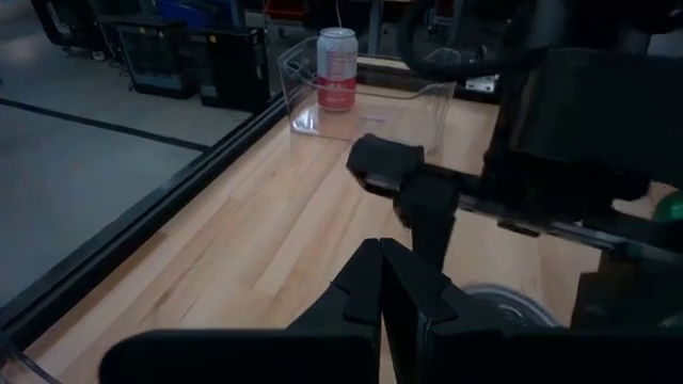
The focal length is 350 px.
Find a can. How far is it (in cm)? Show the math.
Location: (337, 43)
Edge pixels: (337, 28), (337, 111)
Span in the image = 111 - 28 = 83 px
Actual span ~ 12.6 cm
Distance from the camera = focal length * actual span / span in the image = 350 * 12.6 / 83 = 53.1 cm
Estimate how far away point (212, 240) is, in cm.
35.7
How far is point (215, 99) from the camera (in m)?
2.615
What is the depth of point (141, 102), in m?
2.647
